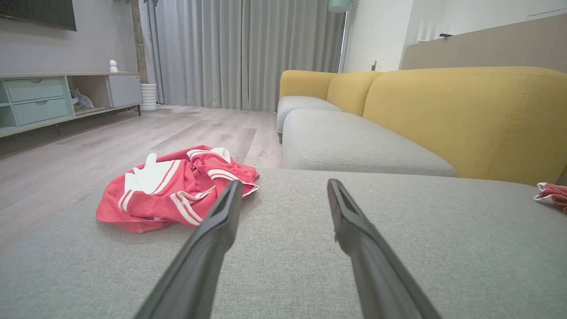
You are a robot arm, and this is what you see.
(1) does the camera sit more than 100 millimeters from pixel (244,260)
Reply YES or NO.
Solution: YES
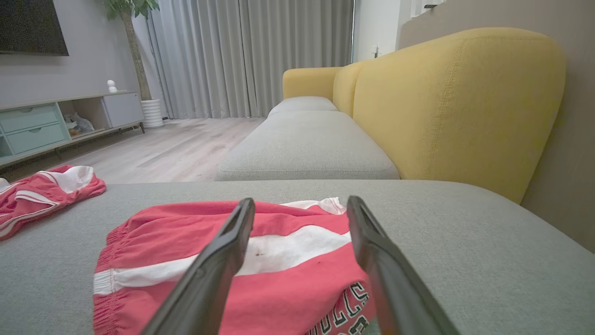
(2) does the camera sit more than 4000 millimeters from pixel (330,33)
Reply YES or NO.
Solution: NO
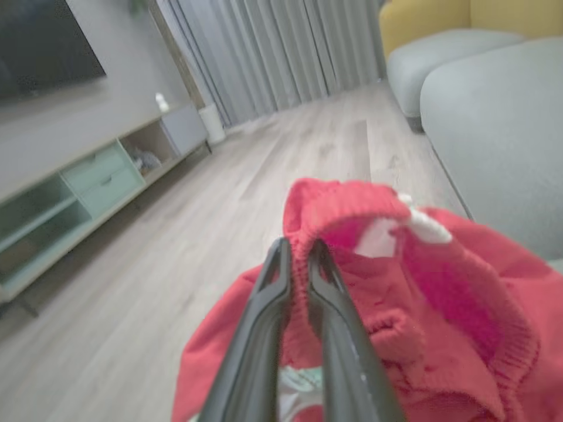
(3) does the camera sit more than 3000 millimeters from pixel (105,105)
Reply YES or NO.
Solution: NO
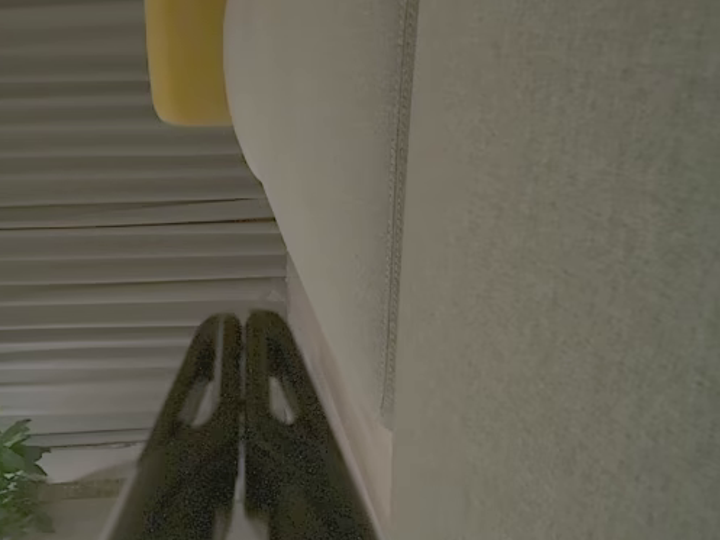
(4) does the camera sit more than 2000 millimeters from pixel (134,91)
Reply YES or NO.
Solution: YES
